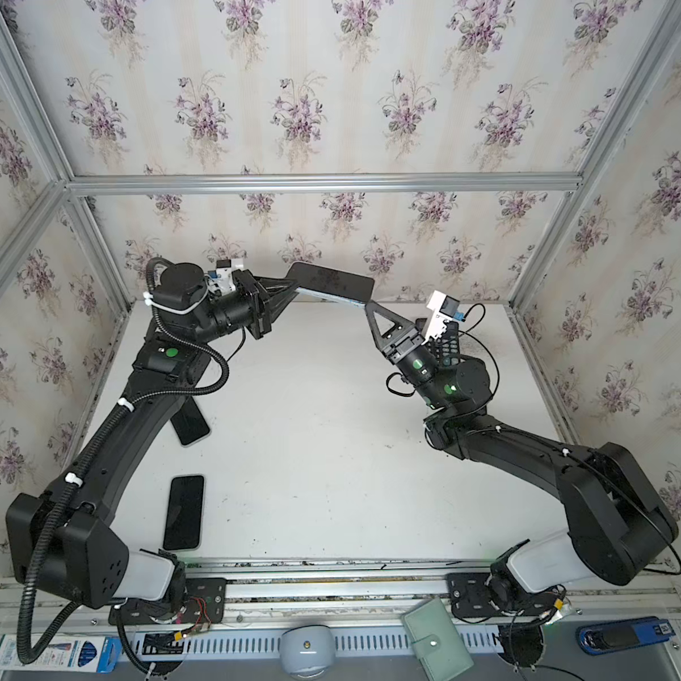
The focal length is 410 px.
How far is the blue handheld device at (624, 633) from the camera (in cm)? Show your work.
Actual span ≈ 16.0 cm
Opposite edges: (576, 641), (673, 625)
Span in the image = √((673 − 576)² + (641 − 625)²) = 98 px
Depth = focal length × actual span / span in the image = 410 × 16.0 / 98 = 66.9 cm
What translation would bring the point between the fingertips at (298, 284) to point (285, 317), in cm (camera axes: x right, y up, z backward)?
-2.0, -5.6, 1.4
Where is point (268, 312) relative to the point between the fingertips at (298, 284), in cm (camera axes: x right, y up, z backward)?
-4.5, -5.0, 4.9
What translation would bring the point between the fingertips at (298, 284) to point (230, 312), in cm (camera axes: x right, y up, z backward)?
-9.8, -5.2, 7.3
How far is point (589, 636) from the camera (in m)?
0.705
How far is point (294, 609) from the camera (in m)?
0.736
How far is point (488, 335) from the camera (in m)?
1.179
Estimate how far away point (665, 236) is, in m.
0.805
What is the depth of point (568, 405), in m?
1.071
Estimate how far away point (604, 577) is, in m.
0.461
